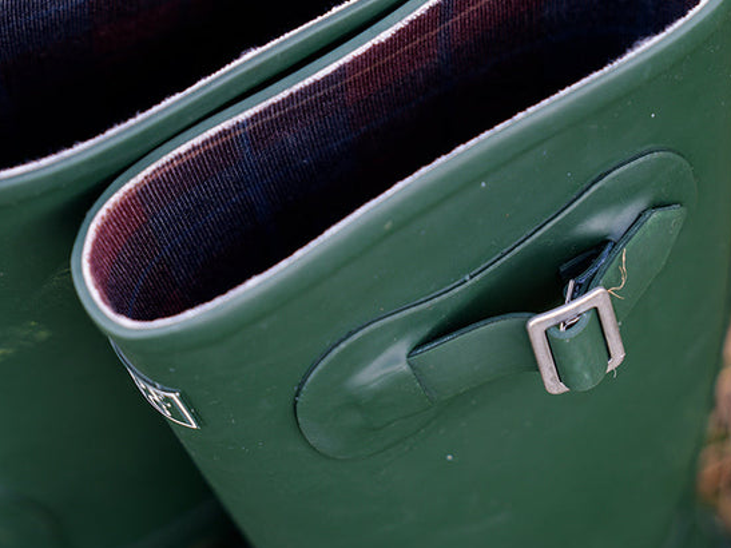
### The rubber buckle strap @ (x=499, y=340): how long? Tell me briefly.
104 mm.

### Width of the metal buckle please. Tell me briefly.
I'd say 21 mm.

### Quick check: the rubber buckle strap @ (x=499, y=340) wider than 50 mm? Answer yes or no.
No

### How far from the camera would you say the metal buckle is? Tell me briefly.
It's roughly 430 mm from the lens.

